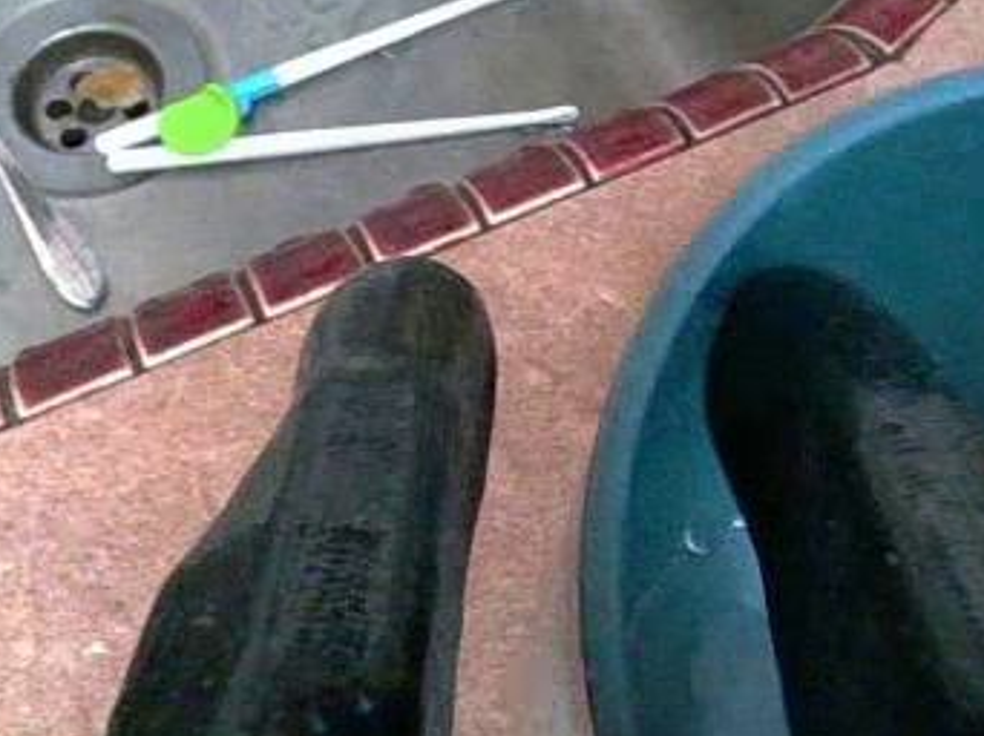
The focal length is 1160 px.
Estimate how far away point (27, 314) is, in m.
0.35
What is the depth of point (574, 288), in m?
0.19
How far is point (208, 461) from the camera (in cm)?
17.4
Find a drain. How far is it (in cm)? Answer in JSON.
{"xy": [82, 64], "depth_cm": 40.1}
